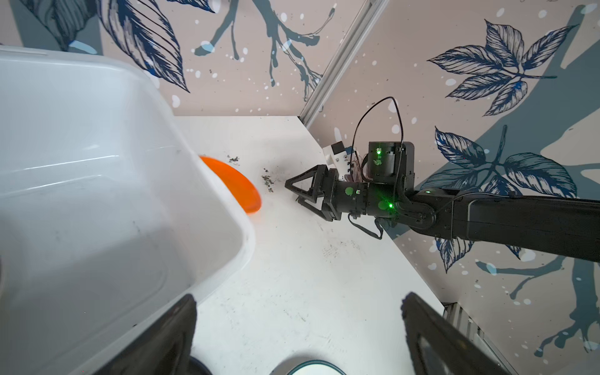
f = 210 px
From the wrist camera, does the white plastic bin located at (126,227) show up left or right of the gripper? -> left
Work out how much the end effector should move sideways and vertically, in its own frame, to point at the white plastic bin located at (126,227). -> left by 24.4 centimeters / down by 10.0 centimeters
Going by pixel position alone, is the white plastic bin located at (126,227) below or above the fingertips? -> above
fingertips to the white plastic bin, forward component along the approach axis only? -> 18.4 centimeters
